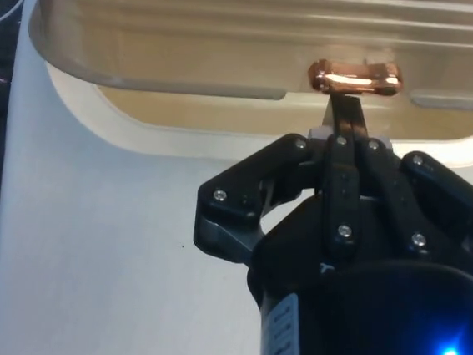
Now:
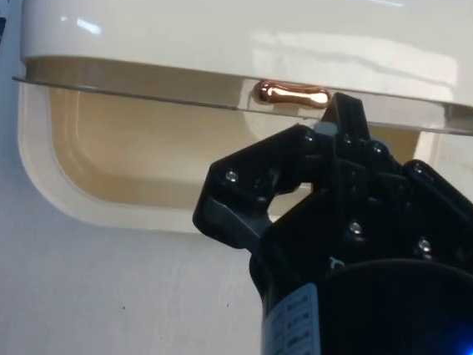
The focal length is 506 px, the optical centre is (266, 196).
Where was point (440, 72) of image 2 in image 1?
out of view
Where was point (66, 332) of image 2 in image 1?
[124, 271]
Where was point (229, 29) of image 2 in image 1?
out of view
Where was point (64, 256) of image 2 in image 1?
[117, 190]
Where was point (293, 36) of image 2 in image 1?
out of view
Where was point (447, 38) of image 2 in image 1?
out of view
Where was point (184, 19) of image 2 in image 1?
out of view
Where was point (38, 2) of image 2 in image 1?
out of view
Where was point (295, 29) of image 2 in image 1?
out of view
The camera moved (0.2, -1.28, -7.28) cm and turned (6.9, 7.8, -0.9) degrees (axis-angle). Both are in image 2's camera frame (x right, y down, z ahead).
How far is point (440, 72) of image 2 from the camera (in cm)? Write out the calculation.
Same point in image 1: out of view, so can't triangulate
Depth ~ 31.5 cm
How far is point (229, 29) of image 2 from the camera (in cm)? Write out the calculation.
Same point in image 1: out of view, so can't triangulate
Depth ~ 28.2 cm
